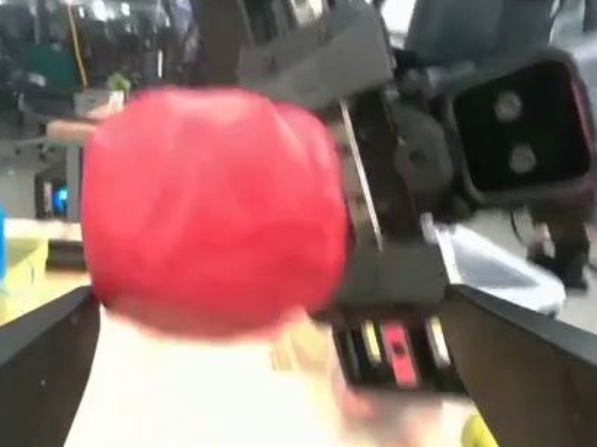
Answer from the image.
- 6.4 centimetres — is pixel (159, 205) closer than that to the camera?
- no
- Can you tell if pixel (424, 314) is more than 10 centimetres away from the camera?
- yes
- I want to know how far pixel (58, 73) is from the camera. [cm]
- The depth is 390.9 centimetres.
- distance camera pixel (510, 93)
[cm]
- 16.4 centimetres or so.
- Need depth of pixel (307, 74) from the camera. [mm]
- Somewhere near 162 millimetres.
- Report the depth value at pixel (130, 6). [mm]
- Pixel (130, 6) sits about 4028 millimetres away.
